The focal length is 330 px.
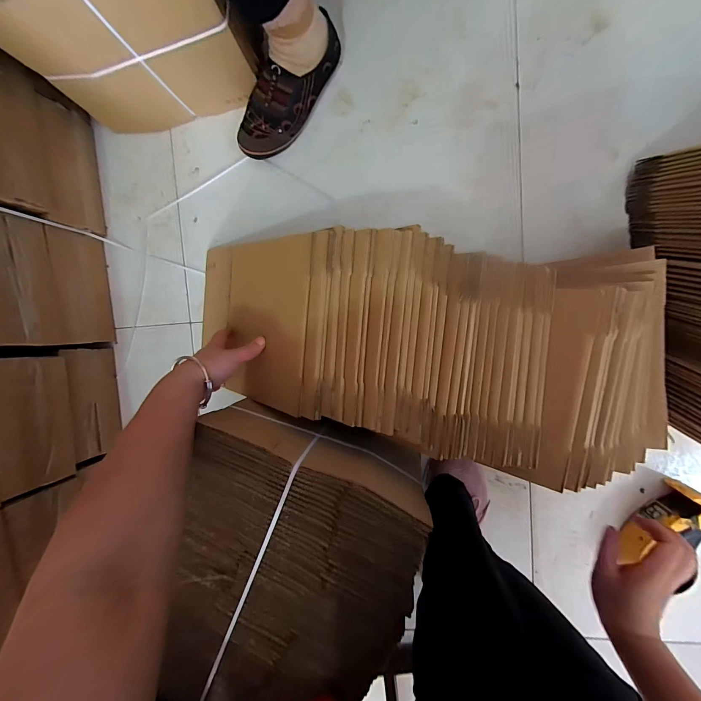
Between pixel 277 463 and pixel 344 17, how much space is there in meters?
0.70

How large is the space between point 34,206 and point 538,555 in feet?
3.25

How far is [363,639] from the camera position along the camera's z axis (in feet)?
1.16

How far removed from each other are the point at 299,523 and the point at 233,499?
3.25 inches

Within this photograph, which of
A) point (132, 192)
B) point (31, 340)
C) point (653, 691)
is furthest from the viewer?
point (132, 192)

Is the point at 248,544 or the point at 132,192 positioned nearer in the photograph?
the point at 248,544

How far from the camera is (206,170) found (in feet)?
2.01

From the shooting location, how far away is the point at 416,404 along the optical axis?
380mm

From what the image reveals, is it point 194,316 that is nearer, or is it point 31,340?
point 31,340

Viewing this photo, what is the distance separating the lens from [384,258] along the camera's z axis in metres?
0.38

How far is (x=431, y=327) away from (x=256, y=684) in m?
0.48

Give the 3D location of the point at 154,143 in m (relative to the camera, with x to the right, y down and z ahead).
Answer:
(-0.354, -0.369, 0.606)

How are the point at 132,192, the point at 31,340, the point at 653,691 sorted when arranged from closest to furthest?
the point at 653,691, the point at 31,340, the point at 132,192

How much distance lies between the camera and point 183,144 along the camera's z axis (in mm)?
606

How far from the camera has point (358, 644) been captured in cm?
35.2

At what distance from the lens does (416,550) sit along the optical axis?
0.34 meters

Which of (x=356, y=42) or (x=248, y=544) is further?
(x=356, y=42)

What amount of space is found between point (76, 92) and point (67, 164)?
0.361 ft

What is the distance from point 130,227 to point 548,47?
770 mm

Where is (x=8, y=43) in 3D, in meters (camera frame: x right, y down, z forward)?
(-0.440, -0.394, 0.442)

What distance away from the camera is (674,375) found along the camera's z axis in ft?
1.44

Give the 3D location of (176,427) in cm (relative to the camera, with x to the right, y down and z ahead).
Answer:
(-17.0, 7.7, 31.9)

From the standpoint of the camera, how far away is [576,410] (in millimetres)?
368
